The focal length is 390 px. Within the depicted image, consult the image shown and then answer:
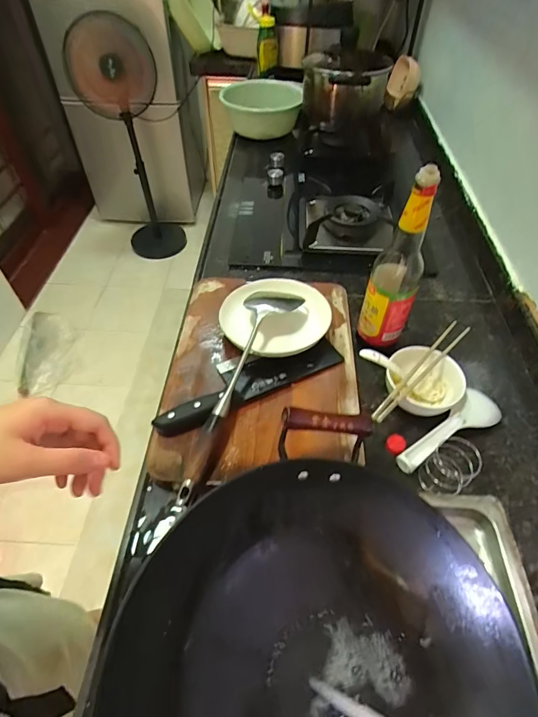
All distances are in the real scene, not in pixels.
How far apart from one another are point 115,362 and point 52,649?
1.194 meters

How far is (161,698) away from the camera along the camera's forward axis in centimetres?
36.6

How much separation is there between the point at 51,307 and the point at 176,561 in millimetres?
1652

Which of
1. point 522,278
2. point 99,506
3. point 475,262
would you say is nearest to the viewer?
point 522,278

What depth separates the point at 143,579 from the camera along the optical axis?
41.1 cm

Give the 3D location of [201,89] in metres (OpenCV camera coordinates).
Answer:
(-0.276, -1.109, 1.620)

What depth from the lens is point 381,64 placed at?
3.019ft

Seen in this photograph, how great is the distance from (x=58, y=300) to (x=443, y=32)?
176.5cm

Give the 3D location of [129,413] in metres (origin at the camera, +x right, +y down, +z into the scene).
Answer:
(-0.493, 0.195, 1.387)

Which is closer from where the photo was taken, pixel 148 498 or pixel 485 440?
pixel 148 498

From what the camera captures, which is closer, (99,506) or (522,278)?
(522,278)

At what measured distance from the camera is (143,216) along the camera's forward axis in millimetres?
1972

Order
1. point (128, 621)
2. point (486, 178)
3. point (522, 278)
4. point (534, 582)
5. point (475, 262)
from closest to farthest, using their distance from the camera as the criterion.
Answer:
1. point (128, 621)
2. point (534, 582)
3. point (522, 278)
4. point (475, 262)
5. point (486, 178)

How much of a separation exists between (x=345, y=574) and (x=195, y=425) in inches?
10.43

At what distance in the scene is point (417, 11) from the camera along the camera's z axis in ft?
4.365

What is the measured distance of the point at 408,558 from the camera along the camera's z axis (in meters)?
0.481

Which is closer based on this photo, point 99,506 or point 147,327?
point 99,506

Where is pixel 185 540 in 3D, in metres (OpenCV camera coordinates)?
(-0.092, 0.200, 0.434)

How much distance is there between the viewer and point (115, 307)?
5.629 feet

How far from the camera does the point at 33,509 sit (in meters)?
1.207

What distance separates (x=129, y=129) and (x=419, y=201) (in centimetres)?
145.0

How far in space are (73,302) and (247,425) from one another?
1.526 m

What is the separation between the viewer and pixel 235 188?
3.493 ft
